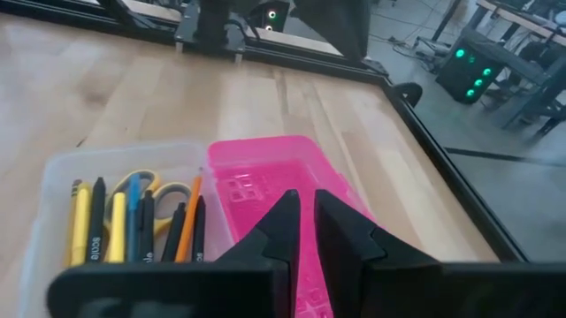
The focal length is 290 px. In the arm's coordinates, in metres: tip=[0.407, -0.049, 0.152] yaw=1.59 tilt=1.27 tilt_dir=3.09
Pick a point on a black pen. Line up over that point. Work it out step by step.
Black pen: at (173, 237)
Spot straight below the gripper: below the picture
Gap right in the picture ≈ -0.071 m
Gap up in the picture ≈ 0.073 m
Picture right, in the arm's axes = (cos(yaw), sin(yaw)) = (cos(1.59), sin(1.59)) = (-0.019, 1.000)
Picture up, in the arm's axes = (-sin(yaw), cos(yaw)) = (-1.000, -0.019)
Move = gap right · picture right + gap up · picture up = -0.071 · (-0.019, 1.000) + 0.073 · (-1.000, -0.019) = (-0.072, -0.072) m
Target = tip + move = (0.407, -0.049) + (-0.072, -0.072) = (0.335, -0.121) m
Distance to move = √((-0.072)² + (-0.072)²) = 0.102 m
Lined up to begin with (within 0.02 m)? 0.102 ≥ 0.02, so no
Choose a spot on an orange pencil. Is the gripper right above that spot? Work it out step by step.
Orange pencil: at (195, 190)
Spot straight below the gripper: below the picture
Gap right in the picture ≈ -0.064 m
Gap up in the picture ≈ 0.123 m
Picture right, in the arm's axes = (cos(yaw), sin(yaw)) = (cos(1.59), sin(1.59)) = (-0.019, 1.000)
Picture up, in the arm's axes = (-sin(yaw), cos(yaw)) = (-1.000, -0.019)
Move = gap right · picture right + gap up · picture up = -0.064 · (-0.019, 1.000) + 0.123 · (-1.000, -0.019) = (-0.122, -0.066) m
Target = tip + move = (0.407, -0.049) + (-0.122, -0.066) = (0.285, -0.115) m
Distance to move = √((-0.122)² + (-0.066)²) = 0.139 m
Lined up (within 0.02 m)? 0.139 ≥ 0.02, so no
